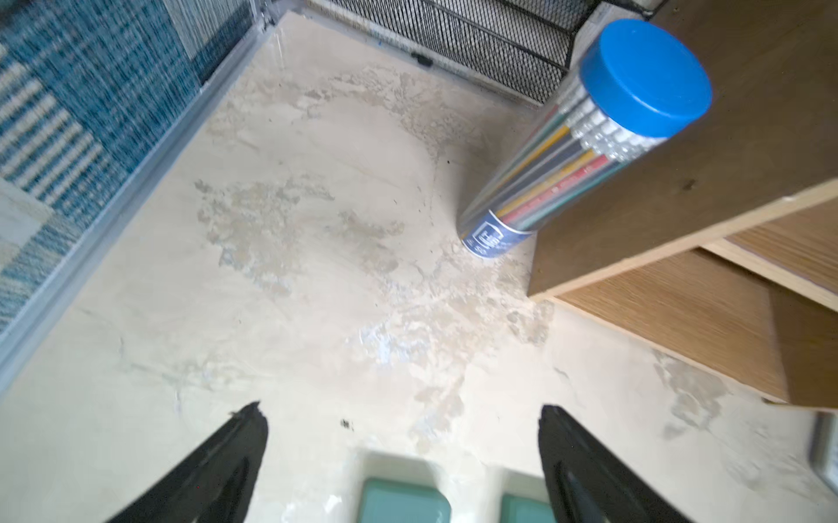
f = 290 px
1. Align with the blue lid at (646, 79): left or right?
Right.
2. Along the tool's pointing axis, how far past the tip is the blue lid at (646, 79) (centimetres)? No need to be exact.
11 centimetres.
